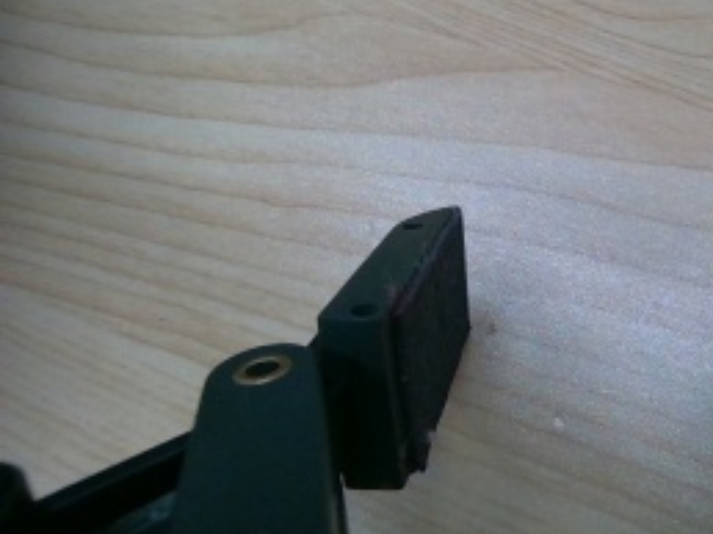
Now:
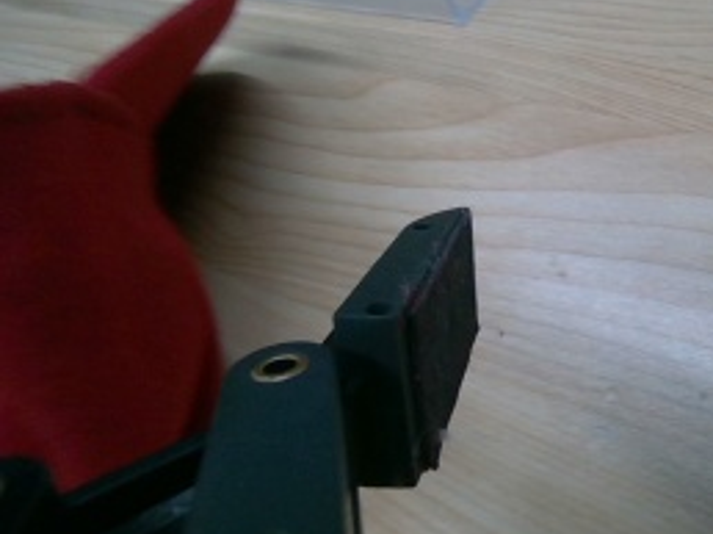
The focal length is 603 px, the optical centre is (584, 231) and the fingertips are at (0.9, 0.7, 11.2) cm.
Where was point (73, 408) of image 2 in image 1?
out of view
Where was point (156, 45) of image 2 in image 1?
out of view
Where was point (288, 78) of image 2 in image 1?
out of view
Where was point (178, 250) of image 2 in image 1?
out of view
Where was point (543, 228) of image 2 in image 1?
[360, 183]
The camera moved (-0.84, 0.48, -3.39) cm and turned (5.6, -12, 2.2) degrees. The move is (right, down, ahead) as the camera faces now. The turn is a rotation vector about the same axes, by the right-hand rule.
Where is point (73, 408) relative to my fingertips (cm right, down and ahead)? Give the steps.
In image 1: out of view, so can't triangulate
Estimated depth ≈ 10.6 cm
Right of the camera = (x - centre x) * depth / focal length = (73 - 584) * 10.6 / 603 = -9.0 cm
Down from the camera = (y - centre y) * depth / focal length = (408 - 231) * 10.6 / 603 = 3.1 cm
Offset = (right, down, depth) - fingertips = (-9.0, 3.1, 10.6) - (0.9, 0.7, 11.2) = (-9.9, 2.4, -0.6) cm
Is that point where the fingertips would close? no
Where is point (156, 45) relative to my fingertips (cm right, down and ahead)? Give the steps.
In image 1: out of view, so can't triangulate
Estimated depth ≈ 19.3 cm
Right of the camera ≈ -13.9 cm
Down from the camera ≈ -6.0 cm
Offset = (right, down, depth) - fingertips = (-13.9, -6.0, 19.3) - (0.9, 0.7, 11.2) = (-14.8, -6.7, 8.1) cm
Is that point where the fingertips would close? no
